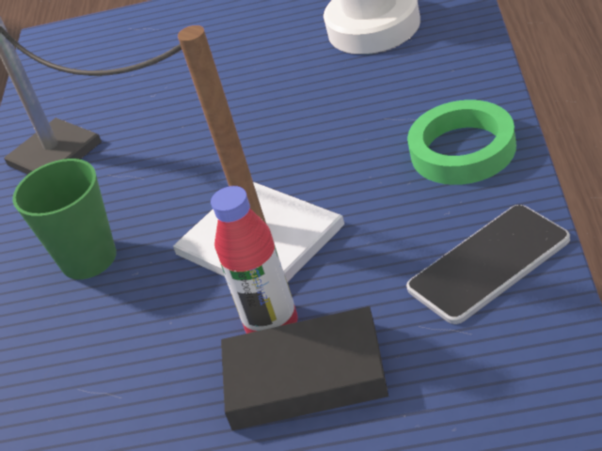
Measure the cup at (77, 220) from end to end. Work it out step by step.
Physical size ≈ 11.9 cm
Endpoints: (39, 167), (110, 264)
Size in the image = √((110 − 39)² + (264 − 167)²) = 120 px
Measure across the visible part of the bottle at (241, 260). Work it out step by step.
Physical size ≈ 4.8 cm
Endpoints: (222, 267), (275, 249)
Size in the image = √((275 − 222)² + (267 − 249)²) = 56 px
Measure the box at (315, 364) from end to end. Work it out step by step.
Physical size ≈ 13.3 cm
Endpoints: (223, 385), (379, 351)
Size in the image = √((379 − 223)² + (385 − 351)²) = 160 px
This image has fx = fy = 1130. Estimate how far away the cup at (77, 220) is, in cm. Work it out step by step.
Depth = focal length × physical size / size in the image = 1130 × 11.9 / 120 = 112.1 cm
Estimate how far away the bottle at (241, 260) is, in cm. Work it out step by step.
Depth = focal length × physical size / size in the image = 1130 × 4.8 / 56 = 96.9 cm
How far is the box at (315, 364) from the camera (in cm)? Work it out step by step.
Depth = focal length × physical size / size in the image = 1130 × 13.3 / 160 = 93.9 cm
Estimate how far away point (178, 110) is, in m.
1.320
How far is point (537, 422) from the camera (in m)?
0.883
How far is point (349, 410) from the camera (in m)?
0.933
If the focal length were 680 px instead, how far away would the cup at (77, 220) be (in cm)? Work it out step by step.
Depth = focal length × physical size / size in the image = 680 × 11.9 / 120 = 67.4 cm
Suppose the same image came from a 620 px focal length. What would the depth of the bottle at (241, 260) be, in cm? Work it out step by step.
Depth = focal length × physical size / size in the image = 620 × 4.8 / 56 = 53.1 cm
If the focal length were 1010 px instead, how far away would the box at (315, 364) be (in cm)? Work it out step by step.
Depth = focal length × physical size / size in the image = 1010 × 13.3 / 160 = 84.0 cm
